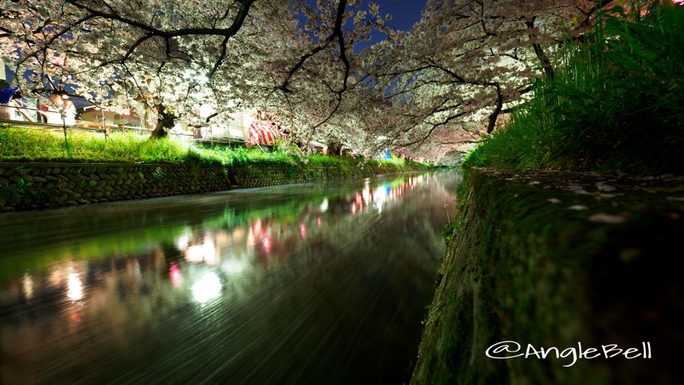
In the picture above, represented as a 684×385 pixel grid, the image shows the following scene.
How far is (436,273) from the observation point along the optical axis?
271 centimetres

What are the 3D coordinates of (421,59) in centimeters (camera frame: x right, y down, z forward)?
(200, -336, 673)

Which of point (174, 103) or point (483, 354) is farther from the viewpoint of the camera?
point (174, 103)

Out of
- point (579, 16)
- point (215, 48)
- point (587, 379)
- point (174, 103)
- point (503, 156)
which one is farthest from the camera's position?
point (174, 103)

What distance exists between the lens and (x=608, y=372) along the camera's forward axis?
26 cm

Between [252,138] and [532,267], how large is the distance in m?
21.8

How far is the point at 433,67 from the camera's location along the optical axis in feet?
25.5

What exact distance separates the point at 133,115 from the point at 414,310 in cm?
2599

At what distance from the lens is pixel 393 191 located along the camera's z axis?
10554 mm

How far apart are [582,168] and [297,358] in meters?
2.02

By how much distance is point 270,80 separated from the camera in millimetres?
8064

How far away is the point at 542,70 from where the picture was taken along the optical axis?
2638 mm

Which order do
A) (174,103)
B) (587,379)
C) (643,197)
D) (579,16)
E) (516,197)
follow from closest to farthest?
(587,379) → (643,197) → (516,197) → (579,16) → (174,103)

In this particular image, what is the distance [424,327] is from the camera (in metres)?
1.82

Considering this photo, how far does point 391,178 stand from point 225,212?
15.4 metres

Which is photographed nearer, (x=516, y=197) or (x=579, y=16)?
(x=516, y=197)

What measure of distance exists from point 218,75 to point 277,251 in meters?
7.09

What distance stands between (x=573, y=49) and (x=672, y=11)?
1.33 meters

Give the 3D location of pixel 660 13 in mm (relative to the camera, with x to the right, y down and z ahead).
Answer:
(1703, -957, 1430)

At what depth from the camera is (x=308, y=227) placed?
4669mm

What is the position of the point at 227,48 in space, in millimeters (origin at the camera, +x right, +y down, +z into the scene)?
(-3468, -4361, 8101)

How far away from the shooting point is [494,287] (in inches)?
23.2

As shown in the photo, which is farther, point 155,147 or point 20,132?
point 155,147
